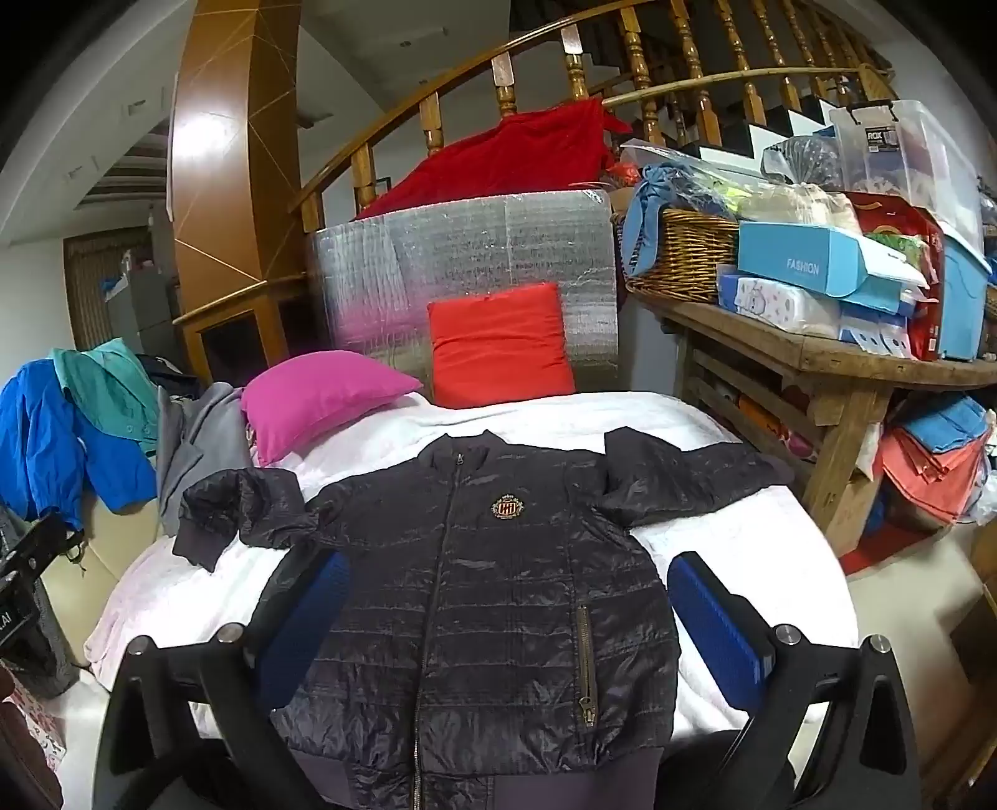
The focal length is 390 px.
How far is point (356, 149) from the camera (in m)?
0.961
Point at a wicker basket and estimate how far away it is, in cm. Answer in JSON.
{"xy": [693, 243], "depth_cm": 69.9}
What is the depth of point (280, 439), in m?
0.705
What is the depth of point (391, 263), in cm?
110.7
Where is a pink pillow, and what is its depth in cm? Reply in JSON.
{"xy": [310, 395], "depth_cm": 74.8}
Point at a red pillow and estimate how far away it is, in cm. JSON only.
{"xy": [500, 344], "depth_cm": 108.8}
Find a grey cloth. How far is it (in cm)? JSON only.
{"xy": [202, 434], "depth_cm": 75.7}
